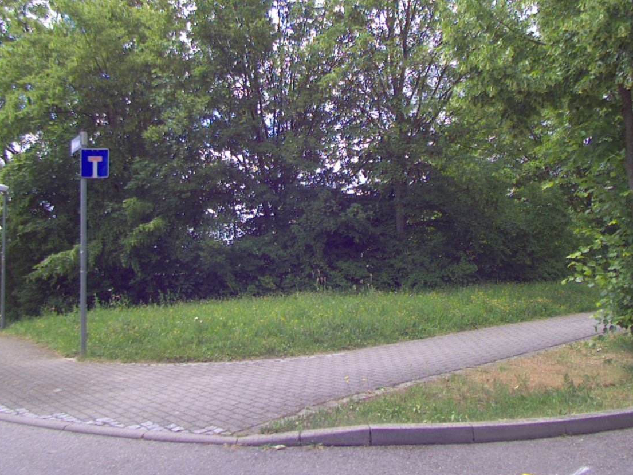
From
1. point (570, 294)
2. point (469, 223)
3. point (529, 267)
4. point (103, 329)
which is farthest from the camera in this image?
point (529, 267)

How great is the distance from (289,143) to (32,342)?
873cm

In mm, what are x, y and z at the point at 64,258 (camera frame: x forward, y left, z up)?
(14952, 6847, -545)

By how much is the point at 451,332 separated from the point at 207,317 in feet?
12.6

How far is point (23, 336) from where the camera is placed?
11490 millimetres

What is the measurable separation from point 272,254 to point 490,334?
28.3 feet

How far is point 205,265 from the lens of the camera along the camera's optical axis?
52.3ft

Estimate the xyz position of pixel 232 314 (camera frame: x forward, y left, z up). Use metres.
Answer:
(9.29, 1.39, -1.23)

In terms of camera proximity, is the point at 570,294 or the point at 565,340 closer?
the point at 565,340

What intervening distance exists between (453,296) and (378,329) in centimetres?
393

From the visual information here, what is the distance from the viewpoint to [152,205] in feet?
53.3

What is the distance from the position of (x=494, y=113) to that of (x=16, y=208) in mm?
14036

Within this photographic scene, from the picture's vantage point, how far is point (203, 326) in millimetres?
8212

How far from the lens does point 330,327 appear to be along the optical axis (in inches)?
334

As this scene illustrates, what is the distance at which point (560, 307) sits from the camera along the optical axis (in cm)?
1183

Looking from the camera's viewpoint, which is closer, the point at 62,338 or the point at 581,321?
the point at 62,338

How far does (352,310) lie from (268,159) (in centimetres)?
932

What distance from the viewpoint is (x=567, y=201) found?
64.1 ft

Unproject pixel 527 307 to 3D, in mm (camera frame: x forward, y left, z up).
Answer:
(11246, -3999, -1296)

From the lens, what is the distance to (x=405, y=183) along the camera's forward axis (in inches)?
699

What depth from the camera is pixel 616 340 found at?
8.01 m

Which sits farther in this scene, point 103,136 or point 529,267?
point 529,267

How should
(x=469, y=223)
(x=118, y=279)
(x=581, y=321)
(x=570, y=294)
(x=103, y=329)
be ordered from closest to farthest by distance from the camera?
(x=103, y=329)
(x=581, y=321)
(x=570, y=294)
(x=118, y=279)
(x=469, y=223)
